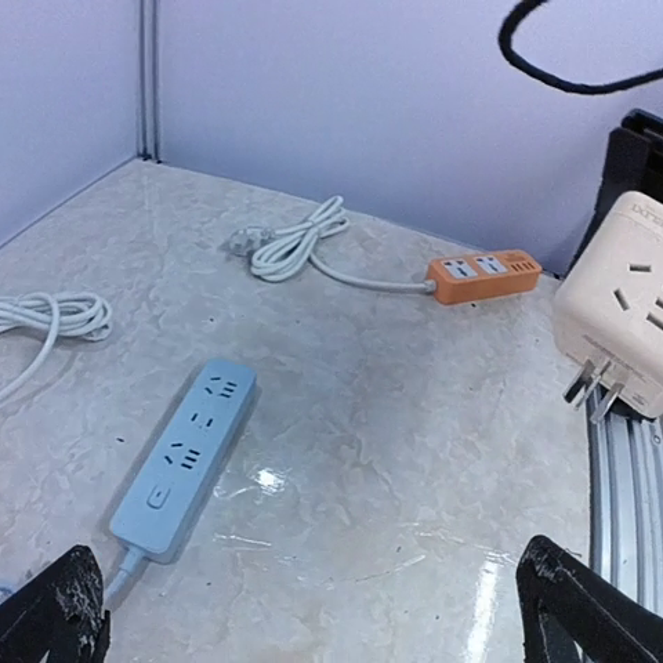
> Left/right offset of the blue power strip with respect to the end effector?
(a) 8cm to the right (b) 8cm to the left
b
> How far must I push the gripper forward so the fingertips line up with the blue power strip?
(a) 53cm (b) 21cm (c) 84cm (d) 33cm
b
